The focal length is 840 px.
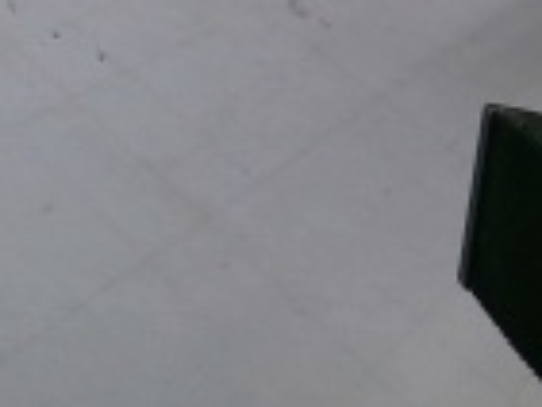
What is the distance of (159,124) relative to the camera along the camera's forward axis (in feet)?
0.705

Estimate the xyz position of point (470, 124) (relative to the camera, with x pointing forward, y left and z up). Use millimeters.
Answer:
(259, -57, 24)

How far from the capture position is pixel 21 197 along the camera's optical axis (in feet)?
0.603

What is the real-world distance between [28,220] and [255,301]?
0.174 ft

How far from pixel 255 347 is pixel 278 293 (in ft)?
0.053

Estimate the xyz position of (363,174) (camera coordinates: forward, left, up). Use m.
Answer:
(0.229, -0.023, 0.008)

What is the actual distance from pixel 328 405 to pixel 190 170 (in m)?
0.064

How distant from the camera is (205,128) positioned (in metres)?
0.219

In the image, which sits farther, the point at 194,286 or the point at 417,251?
the point at 417,251

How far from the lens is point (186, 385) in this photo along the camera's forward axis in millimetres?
170

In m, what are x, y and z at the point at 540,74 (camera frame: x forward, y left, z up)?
(0.289, -0.085, 0.043)

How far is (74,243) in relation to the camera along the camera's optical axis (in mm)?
181

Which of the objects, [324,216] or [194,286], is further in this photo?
[324,216]

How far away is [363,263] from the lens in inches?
8.17

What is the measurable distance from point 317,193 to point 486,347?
0.169 ft

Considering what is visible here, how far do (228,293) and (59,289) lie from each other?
3.8 centimetres

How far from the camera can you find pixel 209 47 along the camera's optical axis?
24.2 cm

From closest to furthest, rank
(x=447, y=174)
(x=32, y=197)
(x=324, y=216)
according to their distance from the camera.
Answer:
(x=32, y=197) < (x=324, y=216) < (x=447, y=174)

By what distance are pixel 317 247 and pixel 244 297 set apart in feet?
0.085

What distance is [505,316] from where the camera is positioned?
4.31 inches

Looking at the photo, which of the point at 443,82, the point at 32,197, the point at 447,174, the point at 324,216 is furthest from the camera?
the point at 443,82

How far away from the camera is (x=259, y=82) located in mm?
239

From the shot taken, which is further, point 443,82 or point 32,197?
point 443,82
